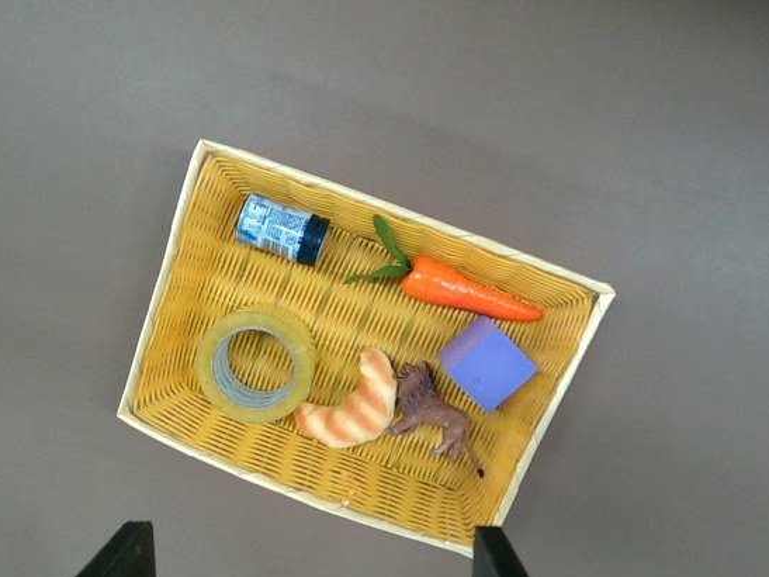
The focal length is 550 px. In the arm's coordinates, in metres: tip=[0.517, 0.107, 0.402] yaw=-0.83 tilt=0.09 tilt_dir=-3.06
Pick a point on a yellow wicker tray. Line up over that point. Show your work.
Yellow wicker tray: pixel (387, 484)
Spot straight below the gripper: (360, 327)
Gap right in the picture ≈ 0.027 m
Gap up in the picture ≈ -0.163 m
Picture right, in the arm's axes = (cos(yaw), sin(yaw)) = (cos(-0.83), sin(-0.83)) = (0.675, -0.738)
Picture up, in the arm's axes = (-sin(yaw), cos(yaw)) = (0.738, 0.675)
Move = gap right · picture right + gap up · picture up = 0.027 · (0.675, -0.738) + (-0.163) · (0.738, 0.675) = (-0.102, -0.130) m
Goal = tip + move = (0.517, 0.107) + (-0.102, -0.130) = (0.415, -0.023) m
Distance to move = √((-0.102)² + (-0.130)²) = 0.165 m
Already lined up (within 0.02 m)? 0.165 ≥ 0.02, so no
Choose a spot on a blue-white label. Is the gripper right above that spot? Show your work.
Blue-white label: pixel (272, 225)
Spot straight below the gripper: (360, 327)
Gap right in the picture ≈ -0.077 m
Gap up in the picture ≈ 0.101 m
Picture right, in the arm's axes = (cos(yaw), sin(yaw)) = (cos(-0.83), sin(-0.83)) = (0.675, -0.738)
Picture up, in the arm's axes = (-sin(yaw), cos(yaw)) = (0.738, 0.675)
Move = gap right · picture right + gap up · picture up = -0.077 · (0.675, -0.738) + 0.101 · (0.738, 0.675) = (0.023, 0.125) m
Goal = tip + move = (0.517, 0.107) + (0.023, 0.125) = (0.540, 0.232) m
Distance to move = √(0.023² + 0.125²) = 0.127 m
Lined up (within 0.02 m)? 0.127 ≥ 0.02, so no
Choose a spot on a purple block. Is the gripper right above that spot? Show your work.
Purple block: pixel (481, 359)
Spot straight below the gripper: (360, 327)
Gap right in the picture ≈ 0.111 m
Gap up in the picture ≈ -0.020 m
Picture right, in the arm's axes = (cos(yaw), sin(yaw)) = (cos(-0.83), sin(-0.83)) = (0.675, -0.738)
Picture up, in the arm's axes = (-sin(yaw), cos(yaw)) = (0.738, 0.675)
Move = gap right · picture right + gap up · picture up = 0.111 · (0.675, -0.738) + (-0.020) · (0.738, 0.675) = (0.060, -0.095) m
Goal = tip + move = (0.517, 0.107) + (0.060, -0.095) = (0.577, 0.012) m
Distance to move = √(0.060² + (-0.095)²) = 0.112 m
Lined up (within 0.02 m)? 0.112 ≥ 0.02, so no
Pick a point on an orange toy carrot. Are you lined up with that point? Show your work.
Orange toy carrot: pixel (433, 282)
Spot straight below the gripper: (360, 327)
Gap right in the picture ≈ 0.069 m
Gap up in the picture ≈ 0.048 m
Picture right, in the arm's axes = (cos(yaw), sin(yaw)) = (cos(-0.83), sin(-0.83)) = (0.675, -0.738)
Picture up, in the arm's axes = (-sin(yaw), cos(yaw)) = (0.738, 0.675)
Move = gap right · picture right + gap up · picture up = 0.069 · (0.675, -0.738) + 0.048 · (0.738, 0.675) = (0.082, -0.019) m
Goal = tip + move = (0.517, 0.107) + (0.082, -0.019) = (0.599, 0.088) m
Distance to move = √(0.082² + (-0.019)²) = 0.084 m
Lined up (within 0.02 m)? 0.084 ≥ 0.02, so no
